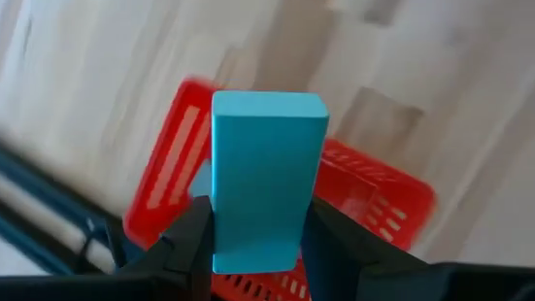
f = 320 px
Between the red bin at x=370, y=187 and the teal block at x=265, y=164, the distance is 157 mm.
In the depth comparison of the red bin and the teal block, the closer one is the teal block.
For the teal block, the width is 29 mm.
